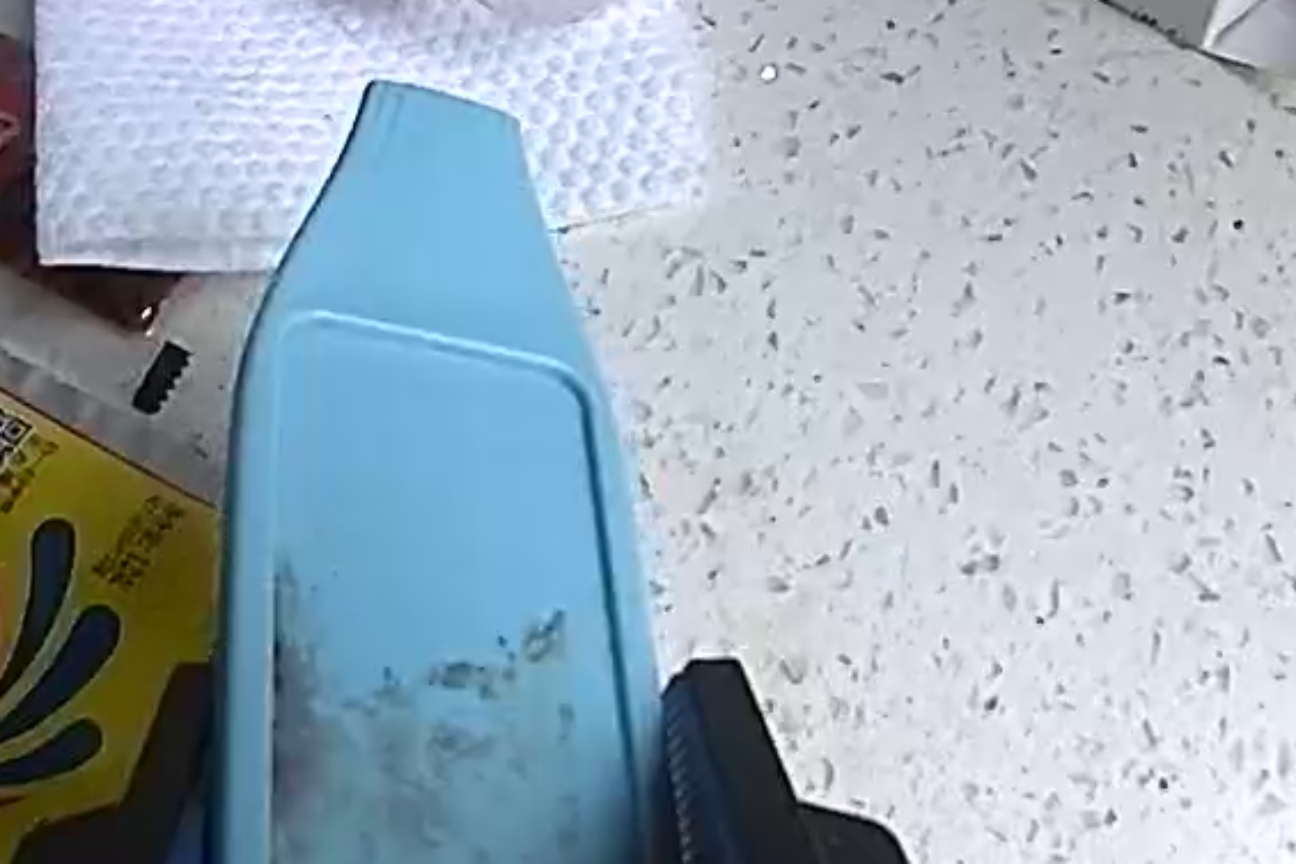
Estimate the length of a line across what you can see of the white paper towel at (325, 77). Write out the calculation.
Physical size ≈ 9.4 cm
Edges: (38, 81), (705, 73)
Apparent size = √((705 - 38)² + (81 - 73)²) = 667 px
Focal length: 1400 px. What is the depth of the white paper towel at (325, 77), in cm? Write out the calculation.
Depth = focal length × physical size / apparent size = 1400 × 9.4 / 667 = 19.7 cm
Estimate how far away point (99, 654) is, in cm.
17.1
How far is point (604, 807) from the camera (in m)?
0.102
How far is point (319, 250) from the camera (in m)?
0.129
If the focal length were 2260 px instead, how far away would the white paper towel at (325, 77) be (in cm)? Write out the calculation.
Depth = focal length × physical size / apparent size = 2260 × 9.4 / 667 = 31.9 cm
